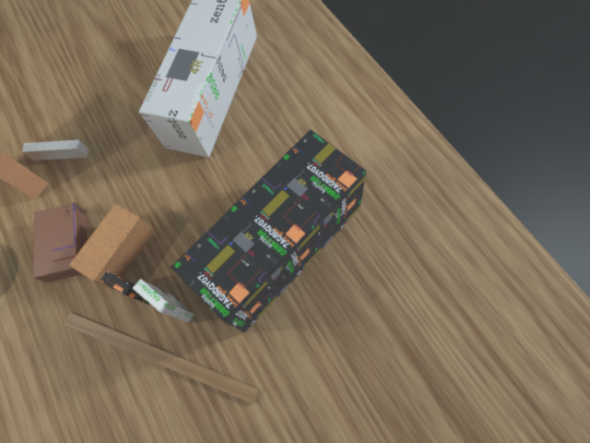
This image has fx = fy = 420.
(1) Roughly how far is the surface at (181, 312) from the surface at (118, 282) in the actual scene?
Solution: 6 cm.
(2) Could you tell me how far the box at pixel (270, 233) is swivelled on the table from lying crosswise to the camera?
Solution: 47°.
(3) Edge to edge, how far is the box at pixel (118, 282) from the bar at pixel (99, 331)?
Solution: 3 cm.
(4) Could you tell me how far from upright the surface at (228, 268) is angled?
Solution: 90°.
